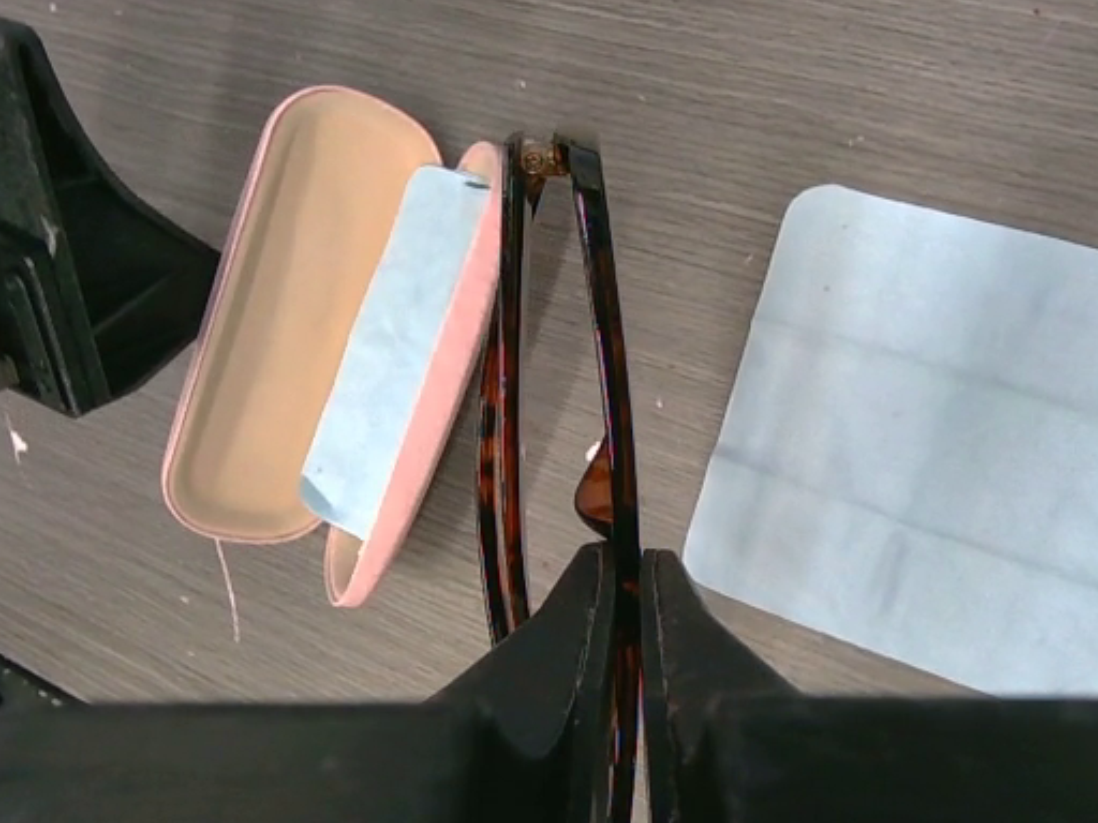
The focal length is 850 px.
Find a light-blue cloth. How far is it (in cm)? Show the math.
Position in the image: (974, 410)
Edge pixels: (899, 659), (1028, 234)
Apparent span = √((1028 − 899)² + (659 − 234)²) = 444 px
Actual span ≈ 13.5 cm
Distance = focal length × actual span / apparent span = 850 × 13.5 / 444 = 25.8 cm
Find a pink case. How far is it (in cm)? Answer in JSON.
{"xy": [339, 153], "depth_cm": 27.5}
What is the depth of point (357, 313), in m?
0.30
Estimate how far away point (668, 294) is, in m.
0.28
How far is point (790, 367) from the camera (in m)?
0.27
